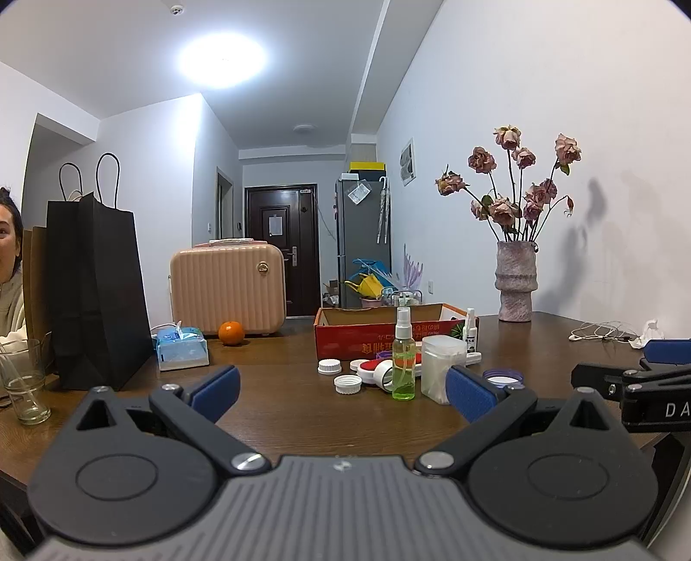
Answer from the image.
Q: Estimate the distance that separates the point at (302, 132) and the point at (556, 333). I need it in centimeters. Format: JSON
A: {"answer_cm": 426.0}
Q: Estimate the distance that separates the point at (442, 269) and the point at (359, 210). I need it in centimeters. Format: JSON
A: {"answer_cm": 160.5}
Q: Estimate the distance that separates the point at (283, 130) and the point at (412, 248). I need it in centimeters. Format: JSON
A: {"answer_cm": 264.6}
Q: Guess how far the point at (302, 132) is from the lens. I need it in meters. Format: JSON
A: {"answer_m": 4.109}
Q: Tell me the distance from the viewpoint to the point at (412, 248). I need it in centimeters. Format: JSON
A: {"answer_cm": 269.3}
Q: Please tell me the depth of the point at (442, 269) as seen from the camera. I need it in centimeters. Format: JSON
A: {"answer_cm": 203.4}
